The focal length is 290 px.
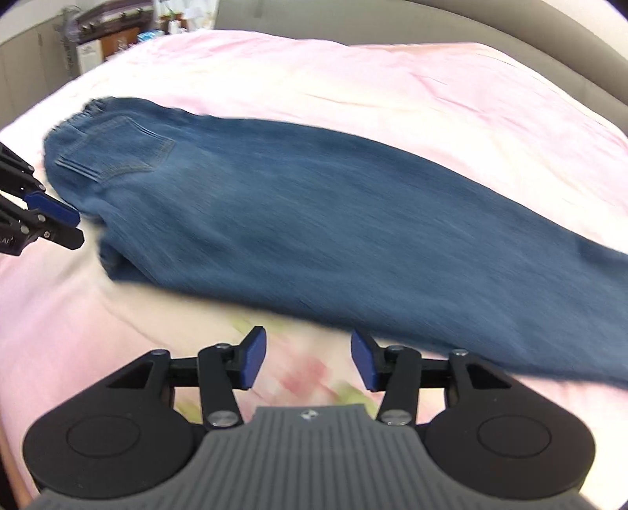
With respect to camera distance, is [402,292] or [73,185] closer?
[402,292]

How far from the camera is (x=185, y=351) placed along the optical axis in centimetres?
18.9

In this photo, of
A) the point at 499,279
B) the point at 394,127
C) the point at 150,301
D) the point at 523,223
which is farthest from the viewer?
the point at 394,127

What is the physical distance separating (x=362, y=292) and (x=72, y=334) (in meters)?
0.25

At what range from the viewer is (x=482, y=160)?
38.1 centimetres

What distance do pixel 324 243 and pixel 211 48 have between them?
79.1cm

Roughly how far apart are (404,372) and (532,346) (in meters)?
0.22

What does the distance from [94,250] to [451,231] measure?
0.37 m

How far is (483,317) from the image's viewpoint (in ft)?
0.72

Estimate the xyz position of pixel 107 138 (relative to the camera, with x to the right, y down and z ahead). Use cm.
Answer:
(-29.5, -18.4, 32.2)

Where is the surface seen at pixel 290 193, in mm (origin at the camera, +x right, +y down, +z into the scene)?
(-21, -72, 291)

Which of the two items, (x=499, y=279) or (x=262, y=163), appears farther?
(x=262, y=163)

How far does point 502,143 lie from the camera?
42.1cm

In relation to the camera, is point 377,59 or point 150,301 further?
point 377,59

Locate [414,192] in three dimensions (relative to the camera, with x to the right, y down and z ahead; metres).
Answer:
(0.117, -0.081, 0.312)

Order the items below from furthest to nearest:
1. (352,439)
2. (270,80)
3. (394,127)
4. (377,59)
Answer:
(377,59), (270,80), (394,127), (352,439)

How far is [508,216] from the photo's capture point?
307 millimetres

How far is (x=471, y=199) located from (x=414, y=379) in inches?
12.42

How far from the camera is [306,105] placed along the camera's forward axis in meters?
0.44

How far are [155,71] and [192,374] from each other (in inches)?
33.56

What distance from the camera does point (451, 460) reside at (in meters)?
0.04

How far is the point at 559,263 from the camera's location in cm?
26.6

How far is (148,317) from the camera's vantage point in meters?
0.20
